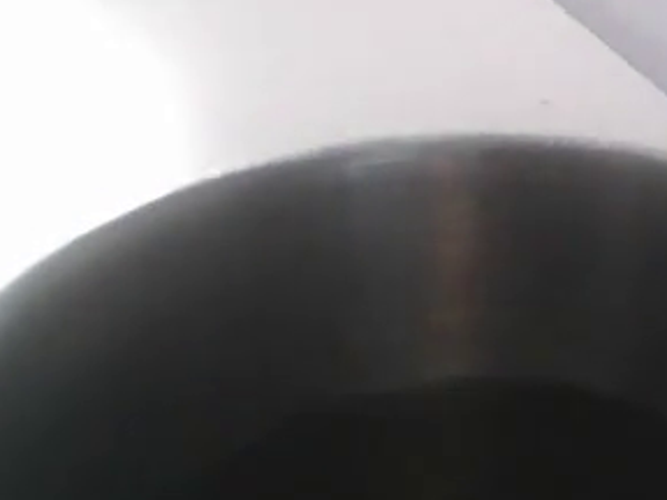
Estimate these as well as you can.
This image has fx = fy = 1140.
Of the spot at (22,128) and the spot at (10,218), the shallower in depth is the spot at (10,218).
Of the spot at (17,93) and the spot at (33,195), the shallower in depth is the spot at (33,195).
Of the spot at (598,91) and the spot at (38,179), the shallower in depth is the spot at (38,179).
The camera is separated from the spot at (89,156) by 69.9 cm.
